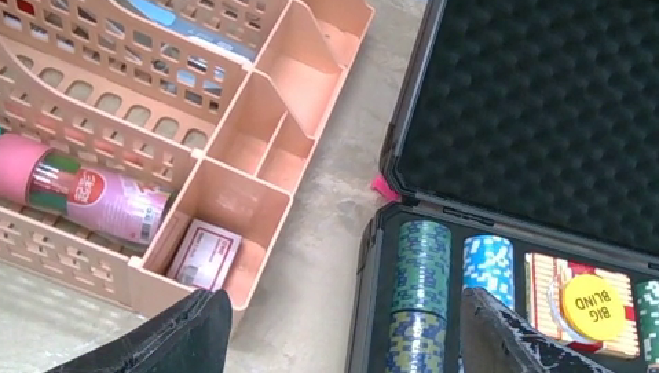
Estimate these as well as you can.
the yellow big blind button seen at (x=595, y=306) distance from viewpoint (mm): 410
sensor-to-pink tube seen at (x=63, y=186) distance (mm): 389
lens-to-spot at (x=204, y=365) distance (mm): 126
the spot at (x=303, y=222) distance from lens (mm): 470
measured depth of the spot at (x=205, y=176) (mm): 392
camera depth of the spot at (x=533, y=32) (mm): 446
